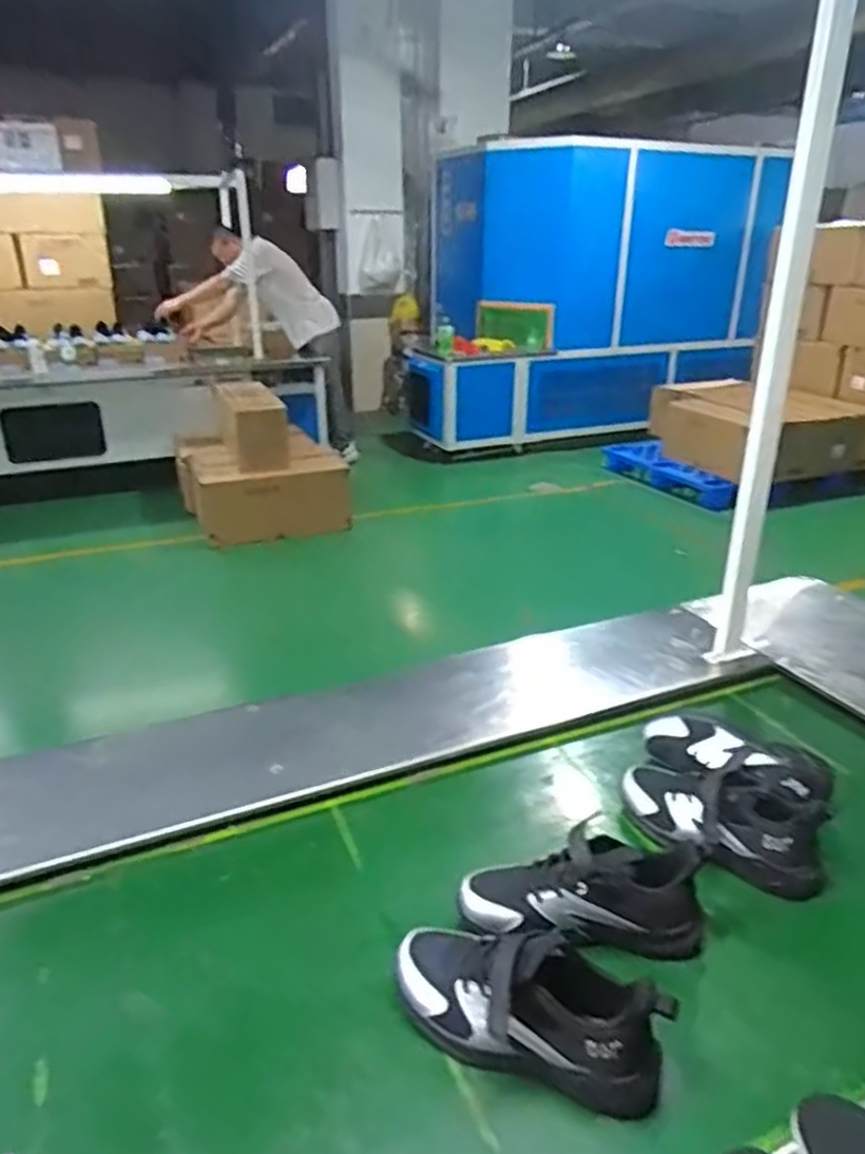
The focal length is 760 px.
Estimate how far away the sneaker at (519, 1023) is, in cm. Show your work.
Opposite edges: (395, 954), (662, 1055)
Physical size across the view ≈ 25.0 cm
Size in pixels = sqrt((662 - 395)^2 + (1055 - 954)^2) = 285 px
Depth = focal length * physical size / size in pixels = 760 * 25.0 / 285 = 66.7 cm
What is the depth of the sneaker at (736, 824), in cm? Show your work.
Opposite edges: (620, 785), (826, 874)
Physical size across the view ≈ 26.0 cm
Size in pixels = sqrt((826 - 620)^2 + (874 - 785)^2) = 224 px
Depth = focal length * physical size / size in pixels = 760 * 26.0 / 224 = 88.2 cm
